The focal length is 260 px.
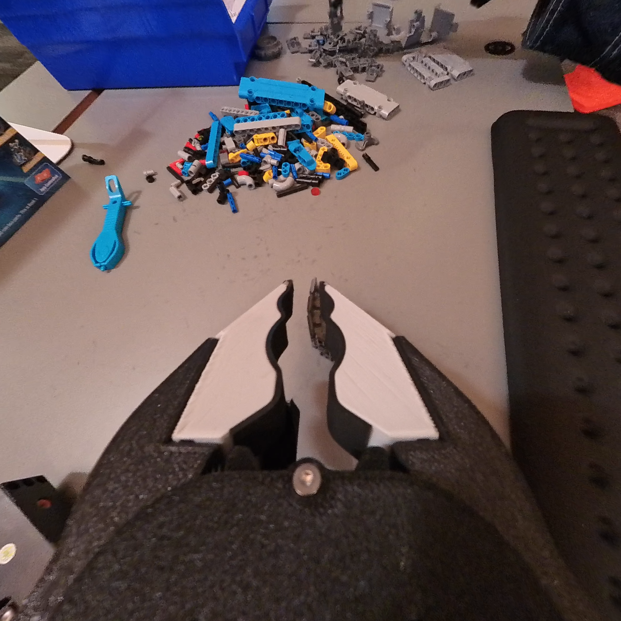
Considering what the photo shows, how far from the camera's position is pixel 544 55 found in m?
0.311

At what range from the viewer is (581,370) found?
146 millimetres

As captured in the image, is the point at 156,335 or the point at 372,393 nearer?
the point at 372,393

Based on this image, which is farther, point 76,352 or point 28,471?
point 76,352

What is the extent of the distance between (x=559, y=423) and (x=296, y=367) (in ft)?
0.491

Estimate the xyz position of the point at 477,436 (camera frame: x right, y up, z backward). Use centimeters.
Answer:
(4.1, -3.1, -6.3)

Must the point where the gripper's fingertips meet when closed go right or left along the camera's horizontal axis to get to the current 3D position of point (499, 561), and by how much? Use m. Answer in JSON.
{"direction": "right", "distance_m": 0.030}

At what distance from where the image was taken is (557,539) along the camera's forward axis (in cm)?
12.1

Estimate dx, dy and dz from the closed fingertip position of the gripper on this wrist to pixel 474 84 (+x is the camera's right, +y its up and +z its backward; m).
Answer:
(0.189, 0.246, -0.147)

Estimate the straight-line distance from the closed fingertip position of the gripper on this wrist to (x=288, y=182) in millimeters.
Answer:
147

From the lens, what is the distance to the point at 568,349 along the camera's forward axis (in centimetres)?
15.2

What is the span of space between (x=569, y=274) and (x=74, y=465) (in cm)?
34.4

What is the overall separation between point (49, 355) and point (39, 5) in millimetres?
396

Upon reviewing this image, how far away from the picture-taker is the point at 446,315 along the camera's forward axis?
0.188m

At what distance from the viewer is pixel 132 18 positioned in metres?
0.289

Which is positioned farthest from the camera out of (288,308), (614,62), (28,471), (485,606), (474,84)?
(474,84)

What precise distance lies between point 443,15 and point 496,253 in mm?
349

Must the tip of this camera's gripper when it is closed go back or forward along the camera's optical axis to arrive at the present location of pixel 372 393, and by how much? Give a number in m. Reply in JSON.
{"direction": "back", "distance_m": 0.079}

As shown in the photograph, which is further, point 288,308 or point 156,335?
point 156,335

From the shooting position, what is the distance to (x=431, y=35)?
33.8 centimetres

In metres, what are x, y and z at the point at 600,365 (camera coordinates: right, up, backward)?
(0.163, -0.031, -0.146)

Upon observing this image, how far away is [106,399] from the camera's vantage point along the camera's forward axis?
183 millimetres

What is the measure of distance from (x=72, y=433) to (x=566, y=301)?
1.095ft

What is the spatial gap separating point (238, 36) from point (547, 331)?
16.41 inches

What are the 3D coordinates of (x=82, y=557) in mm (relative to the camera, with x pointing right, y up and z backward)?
(-39, -42, -45)

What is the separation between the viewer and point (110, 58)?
1.082 ft

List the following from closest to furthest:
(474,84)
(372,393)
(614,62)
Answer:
(372,393) → (614,62) → (474,84)
